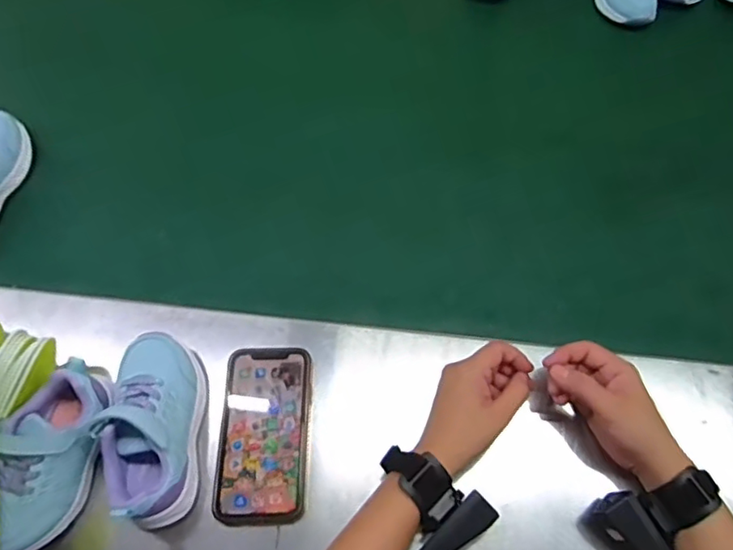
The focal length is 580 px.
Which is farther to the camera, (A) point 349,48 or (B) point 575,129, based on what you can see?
(A) point 349,48

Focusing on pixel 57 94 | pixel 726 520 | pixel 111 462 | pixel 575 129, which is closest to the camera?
pixel 726 520

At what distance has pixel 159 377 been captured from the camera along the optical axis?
0.524 meters

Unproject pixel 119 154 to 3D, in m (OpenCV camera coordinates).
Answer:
(-0.319, -0.157, 0.787)

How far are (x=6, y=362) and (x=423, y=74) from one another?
0.566 meters

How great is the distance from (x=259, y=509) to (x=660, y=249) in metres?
0.492

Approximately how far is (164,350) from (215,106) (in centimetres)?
40.4

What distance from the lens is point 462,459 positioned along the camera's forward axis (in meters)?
0.477

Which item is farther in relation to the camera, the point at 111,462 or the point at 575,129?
the point at 575,129

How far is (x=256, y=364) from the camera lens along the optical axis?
1.835 feet

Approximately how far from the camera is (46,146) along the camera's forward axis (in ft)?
2.461

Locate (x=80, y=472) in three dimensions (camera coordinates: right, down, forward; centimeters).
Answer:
(-24.0, 16.7, 51.2)

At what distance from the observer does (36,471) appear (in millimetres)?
490

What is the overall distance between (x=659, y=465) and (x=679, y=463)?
0.057 feet

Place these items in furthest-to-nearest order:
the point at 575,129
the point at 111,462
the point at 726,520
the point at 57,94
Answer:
1. the point at 57,94
2. the point at 575,129
3. the point at 111,462
4. the point at 726,520

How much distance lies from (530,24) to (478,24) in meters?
0.071

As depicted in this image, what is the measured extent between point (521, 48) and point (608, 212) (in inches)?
10.01

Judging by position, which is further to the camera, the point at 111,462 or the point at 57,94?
the point at 57,94

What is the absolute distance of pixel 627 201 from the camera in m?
0.645

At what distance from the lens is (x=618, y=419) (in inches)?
18.58

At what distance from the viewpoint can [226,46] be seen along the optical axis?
0.809 meters

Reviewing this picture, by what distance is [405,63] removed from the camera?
2.535 feet

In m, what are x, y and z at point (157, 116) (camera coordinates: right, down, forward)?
(-0.276, -0.212, 0.802)
